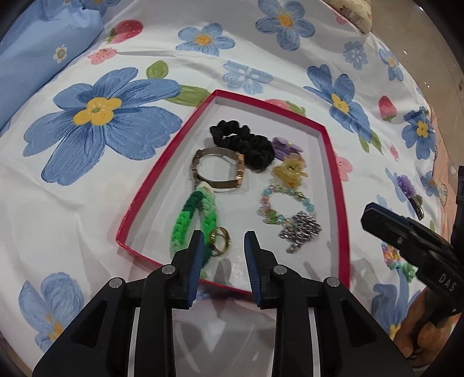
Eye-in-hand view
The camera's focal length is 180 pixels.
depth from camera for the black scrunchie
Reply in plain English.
From the look of it, the black scrunchie is 231 millimetres from the camera.

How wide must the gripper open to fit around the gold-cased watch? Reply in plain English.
Measured across, the gold-cased watch comes to 59 millimetres.

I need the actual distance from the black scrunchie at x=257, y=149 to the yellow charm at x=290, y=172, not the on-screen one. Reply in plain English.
The black scrunchie at x=257, y=149 and the yellow charm at x=290, y=172 sit about 57 millimetres from each other.

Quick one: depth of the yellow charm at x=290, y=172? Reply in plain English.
Measured from the camera, the yellow charm at x=290, y=172 is 198 millimetres away.

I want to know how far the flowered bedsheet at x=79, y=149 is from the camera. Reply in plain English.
The distance between the lens and the flowered bedsheet at x=79, y=149 is 168 millimetres.

